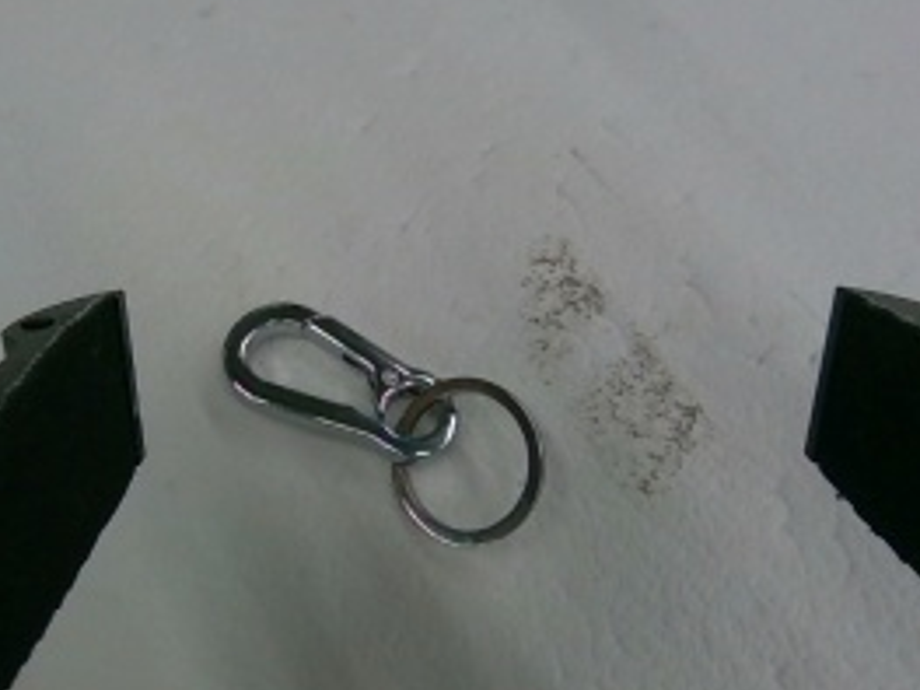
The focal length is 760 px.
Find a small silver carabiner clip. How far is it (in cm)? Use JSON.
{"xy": [393, 380], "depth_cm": 15.2}
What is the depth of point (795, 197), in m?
0.17
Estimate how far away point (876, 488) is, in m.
0.09
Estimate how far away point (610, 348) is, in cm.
15.9
